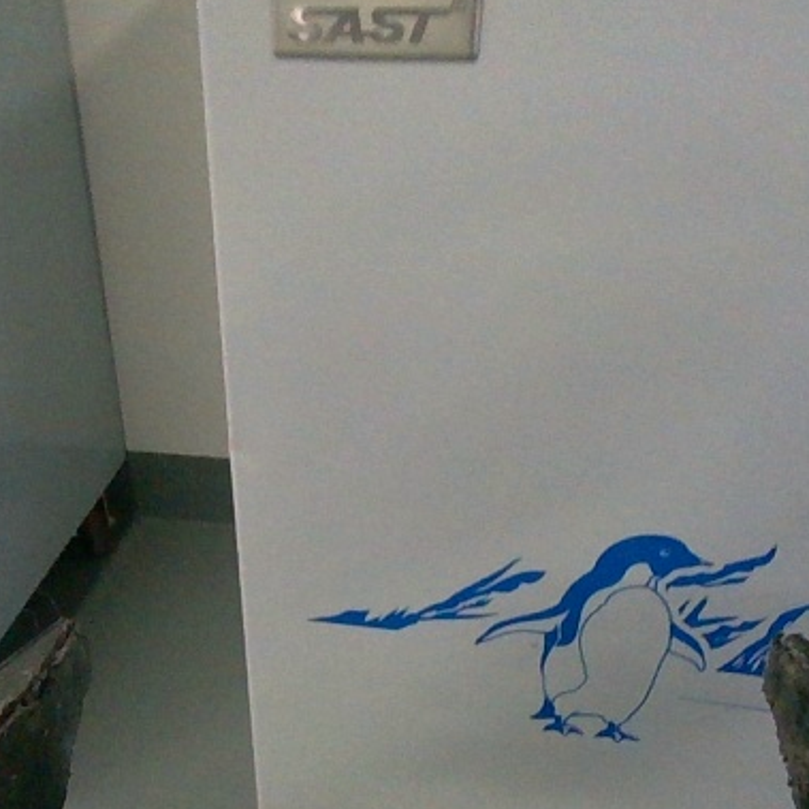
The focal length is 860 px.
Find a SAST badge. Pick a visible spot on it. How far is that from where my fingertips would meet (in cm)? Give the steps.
Where the fingertips would meet: at (424, 658), depth ~ 10.2 cm
SAST badge: at (374, 18), depth ~ 28.1 cm
Forward = object depth - fingertip depth = 28.1 - 10.2 = 17.9 cm
Right of the fingertips ~ -0.1 cm
Down from the fingertips ~ -17.4 cm
Total distance = sqrt(forward**2 + right**2 + down**2) = sqrt(17.9**2 + (-0.1)**2 + (-17.4)**2) = 25.0 cm
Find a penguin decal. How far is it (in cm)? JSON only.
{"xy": [617, 639], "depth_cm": 40.0}
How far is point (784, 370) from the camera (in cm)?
31.9
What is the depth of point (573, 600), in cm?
39.3
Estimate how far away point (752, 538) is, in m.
0.359
